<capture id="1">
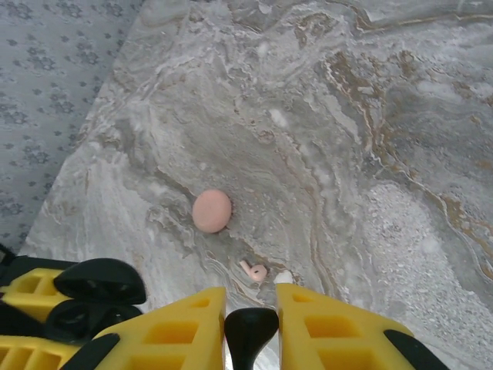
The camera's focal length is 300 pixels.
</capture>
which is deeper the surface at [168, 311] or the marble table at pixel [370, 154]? marble table at pixel [370, 154]
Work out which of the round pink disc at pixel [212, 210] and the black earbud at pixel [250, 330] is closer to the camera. black earbud
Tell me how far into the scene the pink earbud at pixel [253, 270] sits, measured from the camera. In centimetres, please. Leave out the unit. 29.6
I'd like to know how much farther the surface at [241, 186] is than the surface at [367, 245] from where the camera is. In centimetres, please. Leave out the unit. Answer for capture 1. 9.0
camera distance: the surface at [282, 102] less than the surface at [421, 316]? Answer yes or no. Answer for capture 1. No.
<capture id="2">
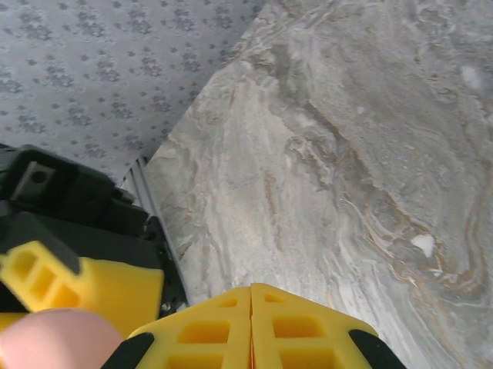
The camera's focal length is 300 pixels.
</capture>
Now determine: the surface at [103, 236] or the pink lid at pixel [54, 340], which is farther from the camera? surface at [103, 236]
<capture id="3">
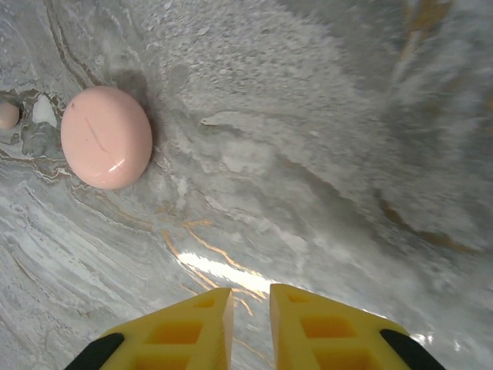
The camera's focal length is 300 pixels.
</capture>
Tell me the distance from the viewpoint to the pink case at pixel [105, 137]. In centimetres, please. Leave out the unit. 13.5
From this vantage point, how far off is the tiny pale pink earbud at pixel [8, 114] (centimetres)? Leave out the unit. 18.2
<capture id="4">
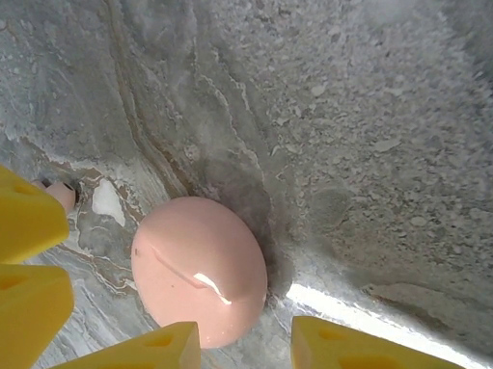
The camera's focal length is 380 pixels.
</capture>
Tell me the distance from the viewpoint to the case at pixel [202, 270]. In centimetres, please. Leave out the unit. 10.6
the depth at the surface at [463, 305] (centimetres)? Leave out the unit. 9.1
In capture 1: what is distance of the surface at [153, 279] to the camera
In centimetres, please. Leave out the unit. 37.6
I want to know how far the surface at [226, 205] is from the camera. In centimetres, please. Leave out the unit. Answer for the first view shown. 33.2
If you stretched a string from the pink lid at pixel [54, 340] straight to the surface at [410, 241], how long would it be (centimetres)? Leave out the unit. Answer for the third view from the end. 30.3
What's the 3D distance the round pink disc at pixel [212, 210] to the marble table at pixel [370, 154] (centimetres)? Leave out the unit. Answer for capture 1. 17.2
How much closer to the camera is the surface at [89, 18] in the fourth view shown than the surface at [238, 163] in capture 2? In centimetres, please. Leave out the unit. 35.3
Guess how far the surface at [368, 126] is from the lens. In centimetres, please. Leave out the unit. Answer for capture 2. 36.4
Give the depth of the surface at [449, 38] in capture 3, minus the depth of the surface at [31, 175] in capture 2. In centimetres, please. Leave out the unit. -3.5
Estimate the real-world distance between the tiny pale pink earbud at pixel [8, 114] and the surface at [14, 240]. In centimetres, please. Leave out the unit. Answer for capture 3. 8.8
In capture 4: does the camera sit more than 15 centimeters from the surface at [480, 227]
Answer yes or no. No.
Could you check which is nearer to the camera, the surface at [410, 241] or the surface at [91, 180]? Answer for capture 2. surface at [91, 180]
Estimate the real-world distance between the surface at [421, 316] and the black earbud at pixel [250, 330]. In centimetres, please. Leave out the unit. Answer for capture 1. 19.3
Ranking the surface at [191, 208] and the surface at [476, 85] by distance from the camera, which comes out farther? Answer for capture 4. surface at [191, 208]
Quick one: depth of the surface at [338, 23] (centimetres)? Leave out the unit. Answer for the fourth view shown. 9.6
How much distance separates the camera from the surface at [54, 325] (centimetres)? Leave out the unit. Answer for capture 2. 7.6
